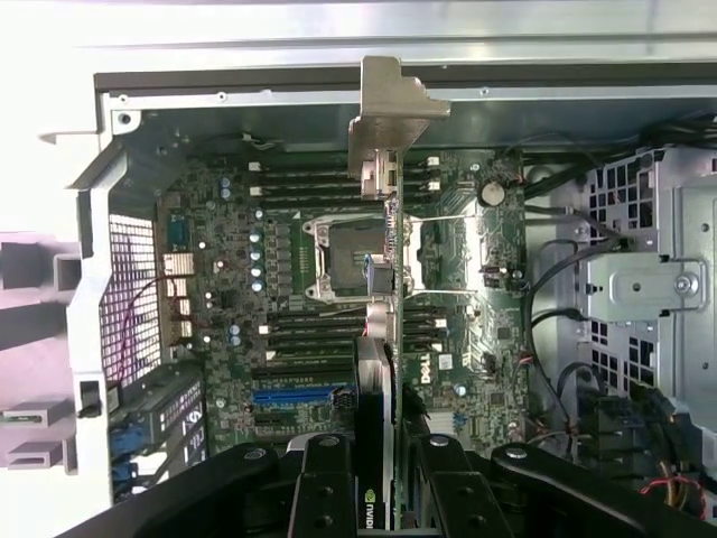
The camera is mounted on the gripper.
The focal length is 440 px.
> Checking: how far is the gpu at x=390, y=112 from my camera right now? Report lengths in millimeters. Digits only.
119
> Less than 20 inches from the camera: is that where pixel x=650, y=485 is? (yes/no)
Yes
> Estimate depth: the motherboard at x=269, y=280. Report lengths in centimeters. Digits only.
37.7
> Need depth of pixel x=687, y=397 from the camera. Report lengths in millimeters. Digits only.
316
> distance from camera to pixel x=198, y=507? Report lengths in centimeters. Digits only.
8.1
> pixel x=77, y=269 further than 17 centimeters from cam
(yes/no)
Yes
